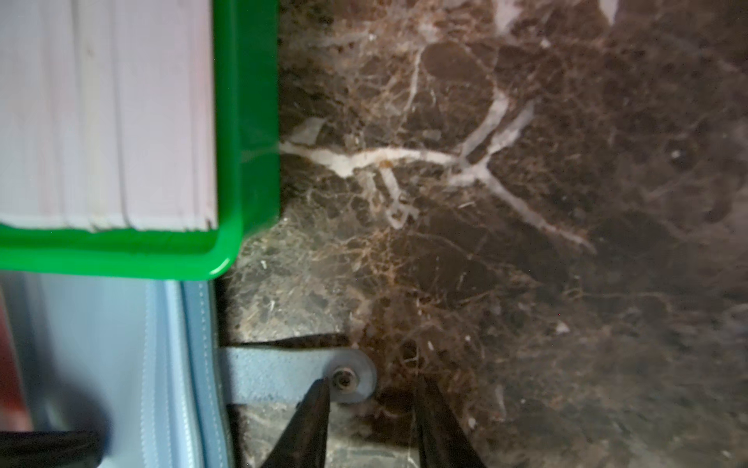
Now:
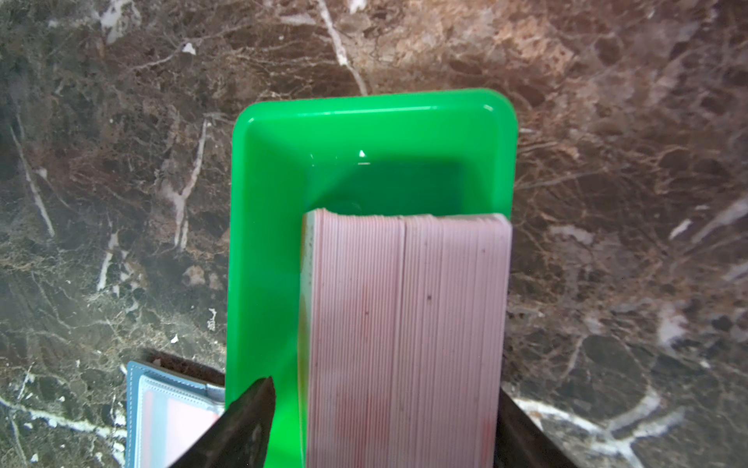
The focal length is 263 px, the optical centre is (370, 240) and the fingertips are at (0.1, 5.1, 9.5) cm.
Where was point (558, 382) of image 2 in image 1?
[402, 115]
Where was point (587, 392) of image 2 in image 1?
[435, 115]
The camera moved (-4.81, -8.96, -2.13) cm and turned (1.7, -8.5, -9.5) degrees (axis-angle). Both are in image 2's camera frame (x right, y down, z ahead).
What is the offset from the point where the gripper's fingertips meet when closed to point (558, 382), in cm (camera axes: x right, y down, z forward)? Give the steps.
In image 1: (402, 115)
Lens distortion: small
Without the rotation = (402, 115) rotated by (-1.7, 8.5, 9.5) degrees = (462, 131)
Shift in y = 131 - 382 = -251 px
Pixels from centre = 131 - 240 = -109 px
Depth = (focal length * move down - pixels from centre * move ahead) / shift = (263 * (-8.96) - (-109) * (-2.13)) / (-251) = (-2356.48 - 232.17) / (-251) = -2588.65 / (-251) = 10.3 cm
Right of the camera: about 7.4 cm
Down from the camera: about 5.2 cm
From the fingertips = (right, down, depth) - fingertips = (7.4, 5.2, 10.3) - (0.1, 5.1, 9.5) = (7.3, 0.1, 0.8) cm
Between the fingers? no
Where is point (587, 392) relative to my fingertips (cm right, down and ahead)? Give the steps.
In image 1: (435, 115)
Lens distortion: small
Without the rotation = (435, 115) rotated by (-1.7, 8.5, 9.5) degrees = (497, 134)
Shift in y = 134 - 392 = -258 px
Pixels from centre = 134 - 240 = -106 px
Depth = (focal length * move down - pixels from centre * move ahead) / shift = (263 * (-8.96) - (-106) * (-2.13)) / (-258) = (-2356.48 - 225.78) / (-258) = -2582.26 / (-258) = 10.0 cm
Right of the camera: about 8.3 cm
Down from the camera: about 5.4 cm
From the fingertips = (right, down, depth) - fingertips = (8.3, 5.4, 10.0) - (0.1, 5.1, 9.5) = (8.2, 0.3, 0.5) cm
Between the fingers? no
